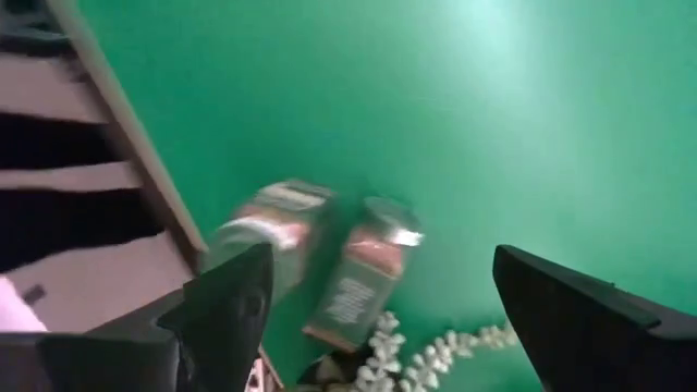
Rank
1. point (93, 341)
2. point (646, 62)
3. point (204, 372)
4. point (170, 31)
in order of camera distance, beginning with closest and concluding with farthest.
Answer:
point (93, 341)
point (204, 372)
point (646, 62)
point (170, 31)

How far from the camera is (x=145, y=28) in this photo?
0.815 ft

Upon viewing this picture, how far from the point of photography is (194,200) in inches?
11.03

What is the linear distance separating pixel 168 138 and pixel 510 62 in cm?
24.9

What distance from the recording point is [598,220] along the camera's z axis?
0.24 m

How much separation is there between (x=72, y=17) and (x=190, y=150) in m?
0.12

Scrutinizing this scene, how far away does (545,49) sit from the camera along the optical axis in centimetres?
21.9

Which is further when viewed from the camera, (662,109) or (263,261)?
(662,109)

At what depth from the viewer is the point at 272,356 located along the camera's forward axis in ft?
1.02

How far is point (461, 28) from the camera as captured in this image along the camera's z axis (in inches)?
8.75

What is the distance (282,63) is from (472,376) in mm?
285

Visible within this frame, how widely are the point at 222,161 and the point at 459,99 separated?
6.97 inches

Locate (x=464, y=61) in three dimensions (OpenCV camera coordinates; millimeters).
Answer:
(71, -87, 227)

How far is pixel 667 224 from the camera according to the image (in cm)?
23.7

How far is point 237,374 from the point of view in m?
0.08

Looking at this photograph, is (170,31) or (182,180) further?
(182,180)

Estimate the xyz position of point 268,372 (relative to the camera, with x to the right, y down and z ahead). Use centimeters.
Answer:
(-7.6, 15.7, 31.2)
